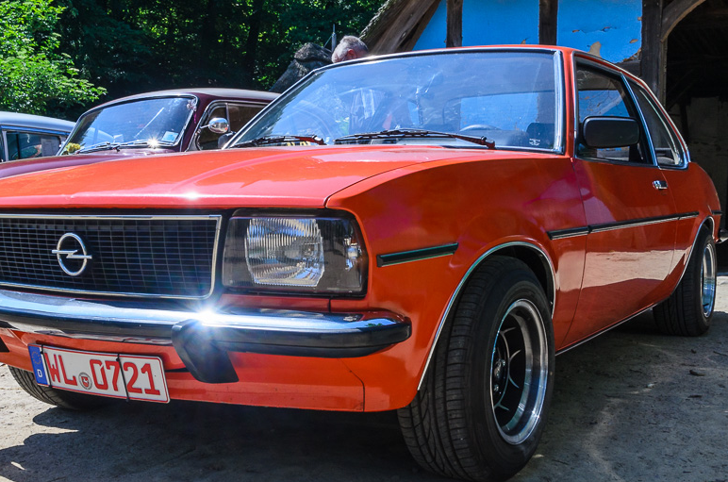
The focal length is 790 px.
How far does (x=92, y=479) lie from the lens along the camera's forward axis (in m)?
2.65

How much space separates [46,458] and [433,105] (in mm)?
1991

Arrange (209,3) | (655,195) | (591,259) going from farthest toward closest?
(209,3)
(655,195)
(591,259)

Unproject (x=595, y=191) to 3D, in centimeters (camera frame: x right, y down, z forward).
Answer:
(91, -20, 314)

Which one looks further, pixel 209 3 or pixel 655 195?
pixel 209 3

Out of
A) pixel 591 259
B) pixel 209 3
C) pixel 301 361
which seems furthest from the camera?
pixel 209 3

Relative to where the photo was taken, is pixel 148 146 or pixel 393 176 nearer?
pixel 393 176

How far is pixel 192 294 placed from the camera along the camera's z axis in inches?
87.1

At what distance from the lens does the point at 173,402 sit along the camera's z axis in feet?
11.5

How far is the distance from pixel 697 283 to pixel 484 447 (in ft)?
9.27

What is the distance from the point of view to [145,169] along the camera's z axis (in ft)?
8.52

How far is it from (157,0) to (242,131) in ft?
77.5

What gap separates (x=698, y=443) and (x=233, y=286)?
1.90 meters

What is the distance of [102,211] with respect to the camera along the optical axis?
2333 mm

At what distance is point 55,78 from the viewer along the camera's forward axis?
9.74 metres

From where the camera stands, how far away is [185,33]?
2579cm

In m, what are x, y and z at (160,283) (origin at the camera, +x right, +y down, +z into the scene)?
(-0.58, 0.12, 2.27)

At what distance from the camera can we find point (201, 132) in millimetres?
5380

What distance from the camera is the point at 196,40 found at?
1010 inches

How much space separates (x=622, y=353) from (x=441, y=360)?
2.44m

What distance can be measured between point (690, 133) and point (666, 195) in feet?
55.7

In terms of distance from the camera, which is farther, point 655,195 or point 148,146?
point 148,146

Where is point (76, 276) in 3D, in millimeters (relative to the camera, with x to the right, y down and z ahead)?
(-882, 110, 2421)
